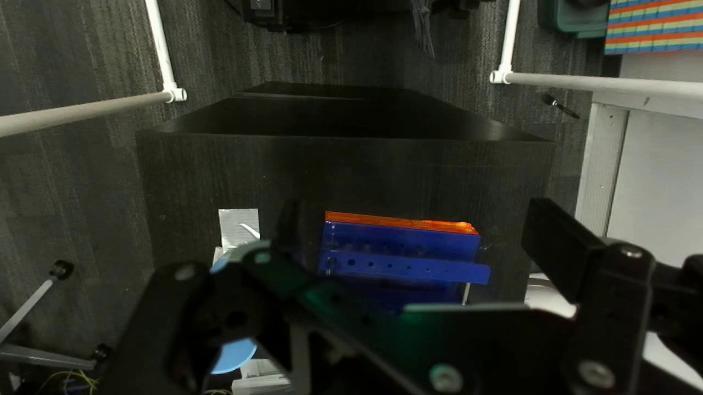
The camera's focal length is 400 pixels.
Question: Point to the black cabinet. Don't guess: give N/A if it isn't shown.
Answer: column 340, row 170

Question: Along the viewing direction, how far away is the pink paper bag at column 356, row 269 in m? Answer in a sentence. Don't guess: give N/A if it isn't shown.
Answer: N/A

